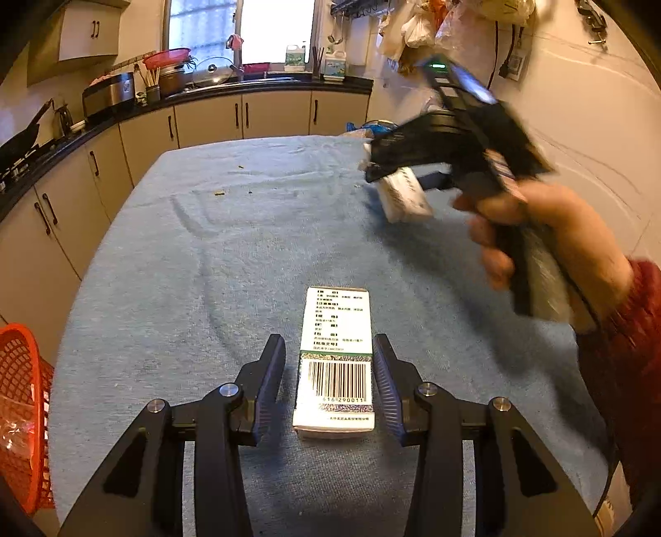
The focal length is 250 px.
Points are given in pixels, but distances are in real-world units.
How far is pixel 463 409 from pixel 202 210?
28.5 cm

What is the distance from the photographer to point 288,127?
1224mm

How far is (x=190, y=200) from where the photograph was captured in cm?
26.4

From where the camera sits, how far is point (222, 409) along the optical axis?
0.065 m

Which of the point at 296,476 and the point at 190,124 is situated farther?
the point at 190,124

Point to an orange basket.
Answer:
(23, 413)

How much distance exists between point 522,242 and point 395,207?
133 mm

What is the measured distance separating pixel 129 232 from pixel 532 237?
1.173 ft

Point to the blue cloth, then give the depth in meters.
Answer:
(207,269), 0.191 meters

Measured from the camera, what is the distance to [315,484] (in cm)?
9.6

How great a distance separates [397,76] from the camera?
89.9cm

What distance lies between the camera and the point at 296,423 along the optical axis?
8.3 cm

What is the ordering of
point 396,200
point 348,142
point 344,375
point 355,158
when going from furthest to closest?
point 348,142 > point 355,158 > point 396,200 > point 344,375

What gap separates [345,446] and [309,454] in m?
0.020

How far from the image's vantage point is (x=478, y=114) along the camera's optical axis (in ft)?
0.372

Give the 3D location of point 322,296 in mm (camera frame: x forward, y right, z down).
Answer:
(121, -3, 10)

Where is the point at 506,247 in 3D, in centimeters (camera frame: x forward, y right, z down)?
(13.2, 11.3, -1.7)

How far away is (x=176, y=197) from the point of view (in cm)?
26.8

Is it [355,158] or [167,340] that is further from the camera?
[355,158]
